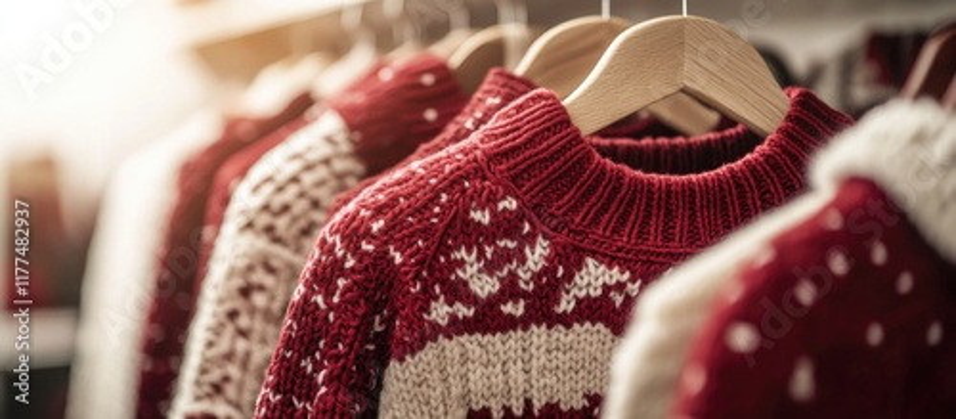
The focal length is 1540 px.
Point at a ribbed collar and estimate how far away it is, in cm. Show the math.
Location: (660, 196)
Opposite edges: (492, 173), (802, 173)
Apparent span = 802 - 492 = 310 px
Physical span ≈ 24.6 cm
Distance from the camera = focal length · physical span / apparent span = 1540 · 24.6 / 310 = 122.2 cm
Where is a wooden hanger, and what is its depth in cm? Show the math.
Location: (679, 71)
Opposite edges: (564, 100), (771, 75)
Apparent span = √((771 - 564)² + (100 - 75)²) = 209 px
Physical span ≈ 16.8 cm
Distance from the camera = focal length · physical span / apparent span = 1540 · 16.8 / 209 = 123.8 cm
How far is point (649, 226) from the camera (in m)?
1.217
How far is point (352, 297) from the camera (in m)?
1.158
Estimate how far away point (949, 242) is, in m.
0.890
